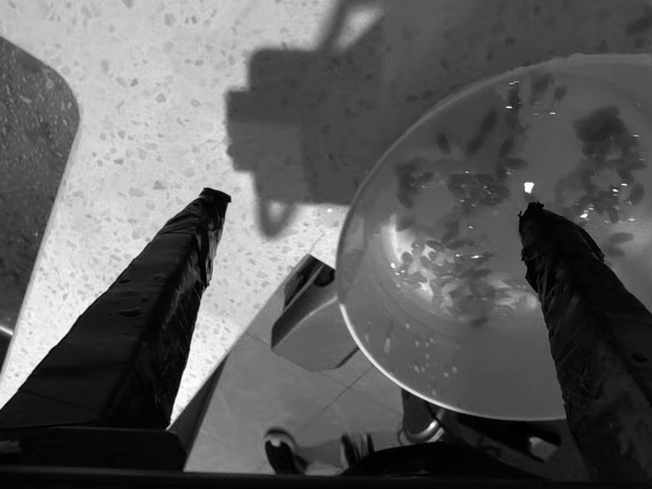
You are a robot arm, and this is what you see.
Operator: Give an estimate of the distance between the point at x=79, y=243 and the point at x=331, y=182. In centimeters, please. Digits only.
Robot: 12.3
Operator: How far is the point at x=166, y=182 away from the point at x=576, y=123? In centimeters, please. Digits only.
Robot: 15.2
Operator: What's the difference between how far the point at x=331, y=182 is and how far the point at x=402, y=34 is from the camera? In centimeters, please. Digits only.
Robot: 3.2
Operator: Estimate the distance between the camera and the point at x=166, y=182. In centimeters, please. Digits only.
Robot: 17.8
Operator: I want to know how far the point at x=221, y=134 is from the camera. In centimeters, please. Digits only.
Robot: 16.5
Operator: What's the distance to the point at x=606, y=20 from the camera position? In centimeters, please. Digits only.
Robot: 13.2
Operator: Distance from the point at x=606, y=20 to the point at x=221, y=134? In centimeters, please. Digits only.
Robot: 13.0
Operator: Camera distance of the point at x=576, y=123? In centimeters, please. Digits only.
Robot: 14.7
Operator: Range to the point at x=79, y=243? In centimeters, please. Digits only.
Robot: 20.3
